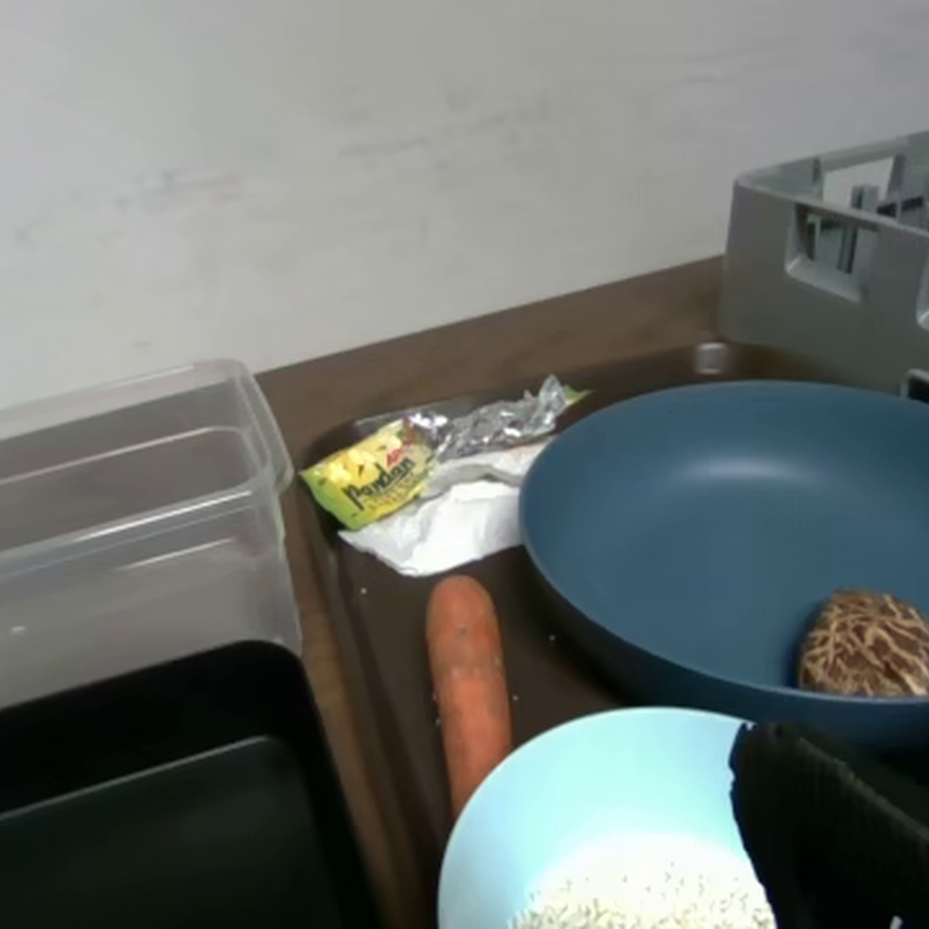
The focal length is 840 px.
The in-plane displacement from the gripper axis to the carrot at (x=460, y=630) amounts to 4.4cm to the right and 12.2cm down.
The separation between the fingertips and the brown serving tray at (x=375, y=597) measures 28.4cm.
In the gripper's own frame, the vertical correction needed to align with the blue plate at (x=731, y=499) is 11.2cm down.
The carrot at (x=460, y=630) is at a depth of 31.4cm.
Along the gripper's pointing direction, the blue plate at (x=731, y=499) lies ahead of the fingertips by 26.9cm.
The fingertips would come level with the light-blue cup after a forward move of 11.0cm.
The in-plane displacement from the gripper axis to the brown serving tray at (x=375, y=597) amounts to 1.4cm to the right and 14.8cm down.
